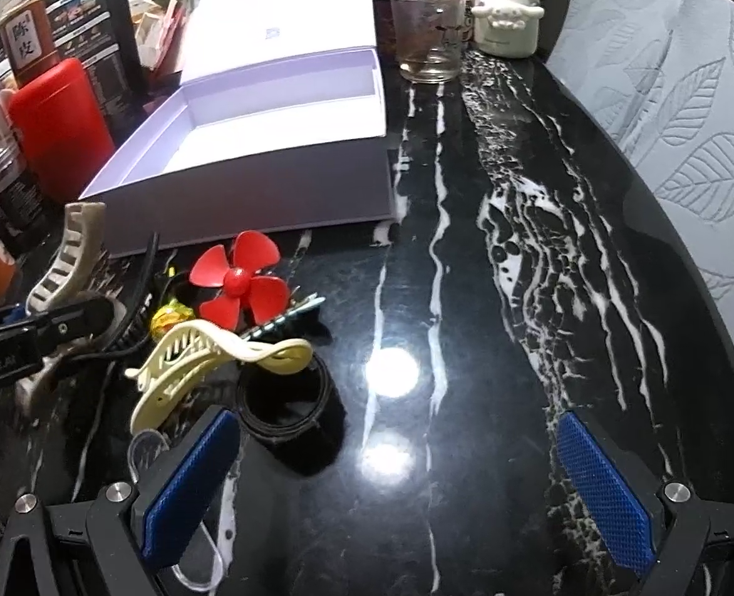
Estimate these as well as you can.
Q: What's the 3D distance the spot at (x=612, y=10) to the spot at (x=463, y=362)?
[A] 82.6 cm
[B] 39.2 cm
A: [A]
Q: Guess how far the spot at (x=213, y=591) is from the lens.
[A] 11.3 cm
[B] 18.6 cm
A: [A]
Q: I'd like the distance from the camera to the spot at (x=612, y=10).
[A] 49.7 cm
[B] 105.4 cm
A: [A]
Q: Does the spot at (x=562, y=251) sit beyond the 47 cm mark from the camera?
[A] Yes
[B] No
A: [B]
